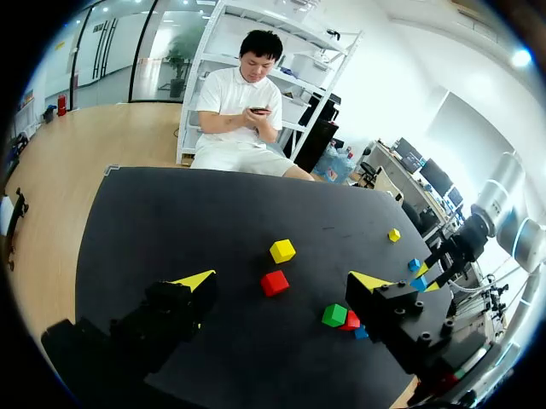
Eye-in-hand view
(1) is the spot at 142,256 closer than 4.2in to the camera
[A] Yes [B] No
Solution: B
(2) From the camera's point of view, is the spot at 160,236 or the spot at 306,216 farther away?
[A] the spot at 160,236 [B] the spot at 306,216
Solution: B
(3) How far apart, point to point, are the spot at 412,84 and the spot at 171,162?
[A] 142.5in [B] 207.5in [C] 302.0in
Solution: A
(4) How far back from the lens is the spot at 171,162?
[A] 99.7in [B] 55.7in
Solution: B
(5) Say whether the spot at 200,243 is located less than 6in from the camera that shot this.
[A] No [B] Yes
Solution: A
